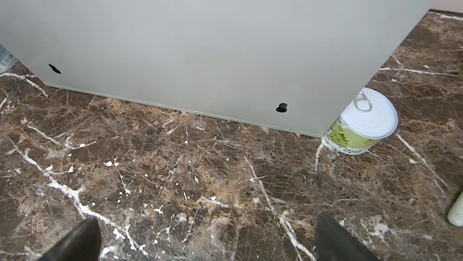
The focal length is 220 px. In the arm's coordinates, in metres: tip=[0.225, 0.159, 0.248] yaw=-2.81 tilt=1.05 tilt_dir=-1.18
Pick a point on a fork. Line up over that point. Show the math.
Fork: at (460, 217)
Spot straight below the gripper: (223, 246)
Offset right in the picture: about 0.300 m
Offset up in the picture: about 0.026 m
Picture right, in the arm's axes = (cos(yaw), sin(yaw)) = (cos(-2.81), sin(-2.81)) = (-0.946, -0.326)
Picture up, in the arm's axes = (-sin(yaw), cos(yaw)) = (0.326, -0.946)
Move = offset right * picture right + offset up * picture up = 0.300 * (-0.946, -0.326) + 0.026 * (0.326, -0.946) = (-0.275, -0.122) m
Target = tip + move = (0.225, 0.159) + (-0.275, -0.122) = (-0.050, 0.037) m
Length of the move = sqrt((-0.275)^2 + (-0.122)^2) = 0.301 m
Lined up before moving (within 0.02 m)? 0.301 >= 0.02, so no
